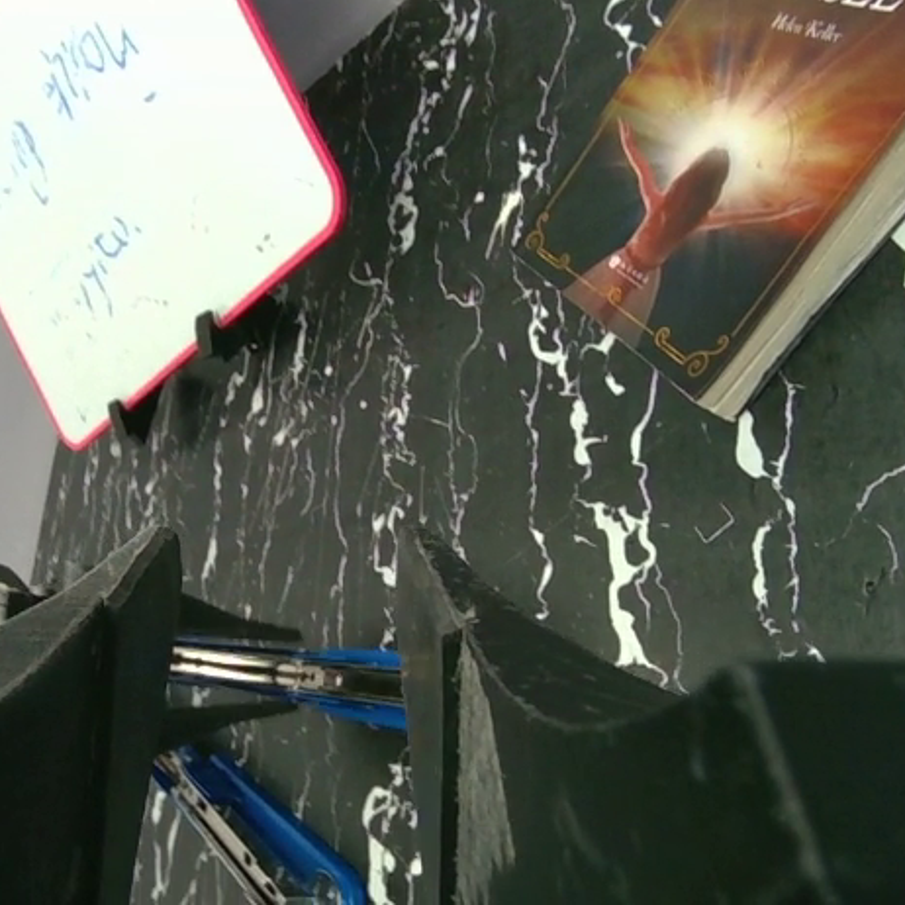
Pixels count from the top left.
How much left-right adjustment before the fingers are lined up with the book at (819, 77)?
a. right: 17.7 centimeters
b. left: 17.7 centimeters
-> a
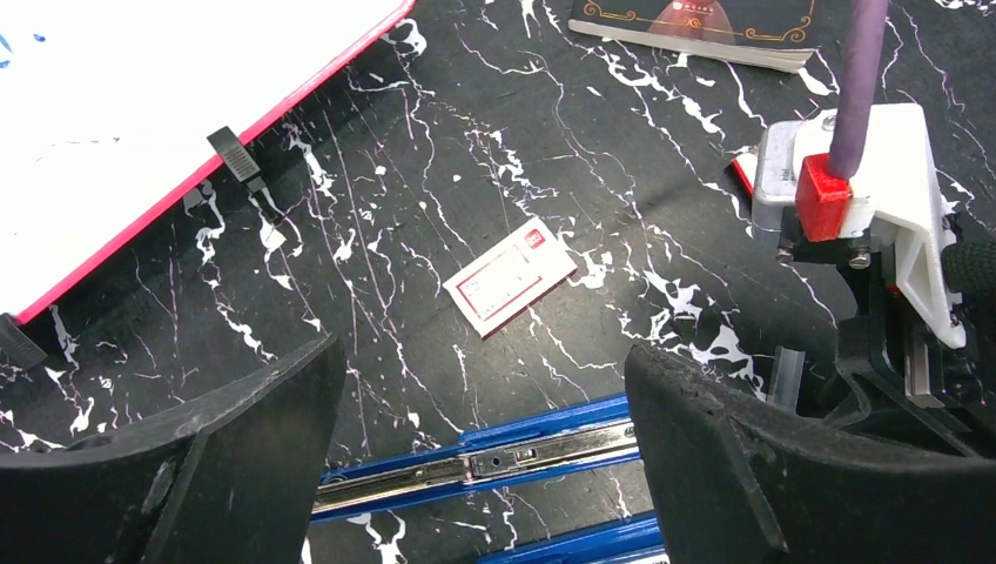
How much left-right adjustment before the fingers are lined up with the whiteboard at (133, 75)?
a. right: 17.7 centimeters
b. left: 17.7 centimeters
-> b
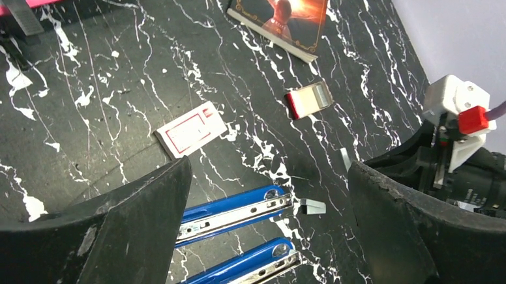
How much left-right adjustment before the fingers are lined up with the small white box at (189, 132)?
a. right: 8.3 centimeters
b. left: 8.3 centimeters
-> b
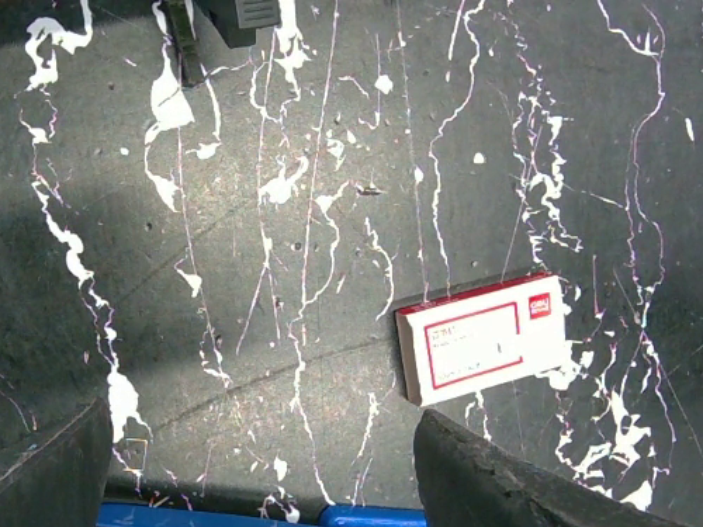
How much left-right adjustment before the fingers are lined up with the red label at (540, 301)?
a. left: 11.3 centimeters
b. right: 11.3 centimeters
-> b
